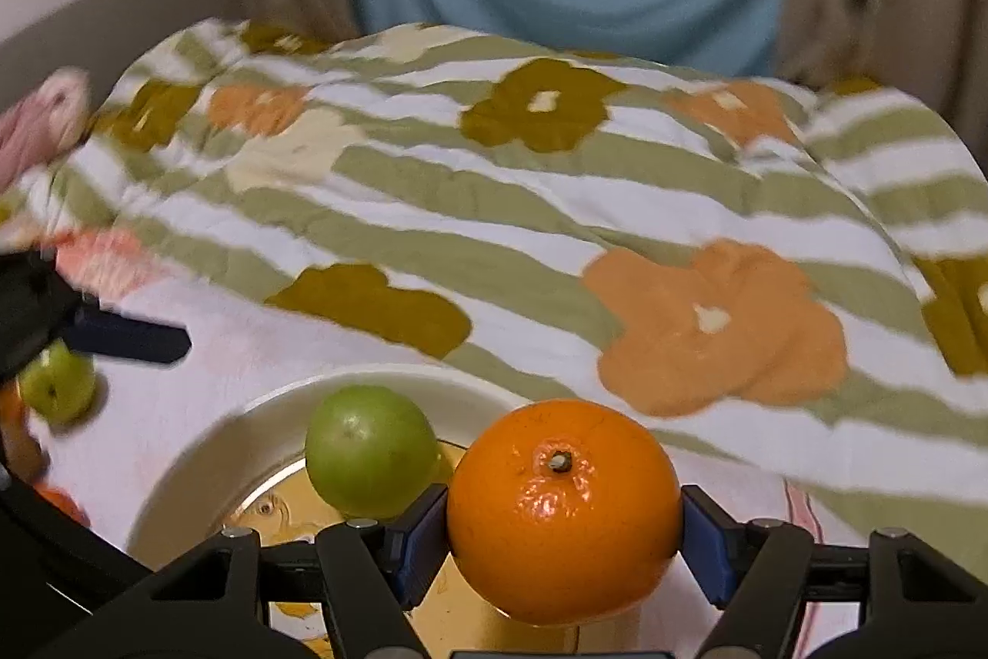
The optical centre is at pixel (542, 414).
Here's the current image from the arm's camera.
position of the green apple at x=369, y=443 wrt camera, x right, y down, z forward, units m?
(-0.068, 0.030, 0.199)
